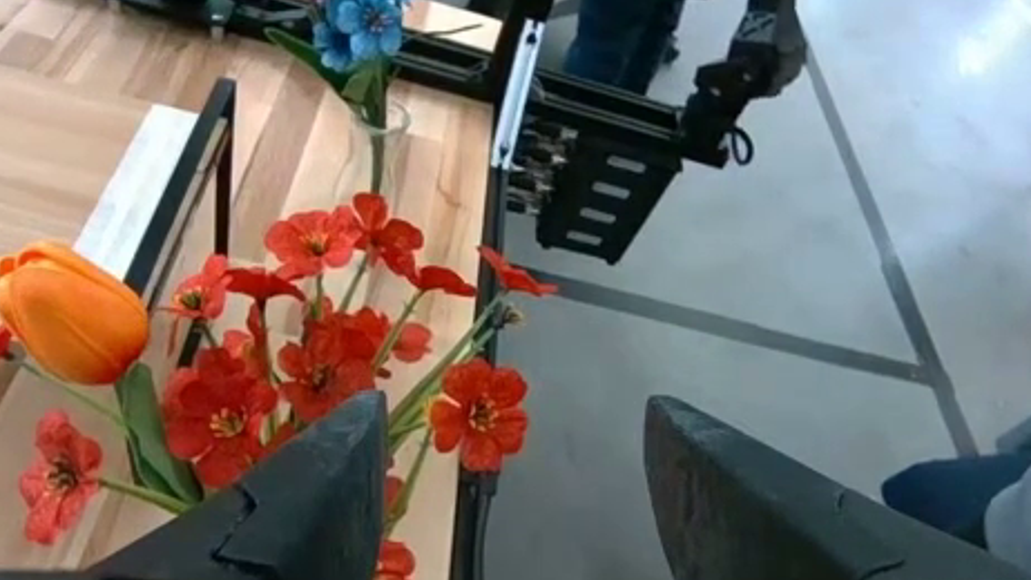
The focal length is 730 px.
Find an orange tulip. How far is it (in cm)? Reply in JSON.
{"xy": [70, 315], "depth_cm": 19.5}
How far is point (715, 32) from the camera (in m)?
2.672
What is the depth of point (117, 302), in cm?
20.6
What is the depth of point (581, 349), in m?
1.711
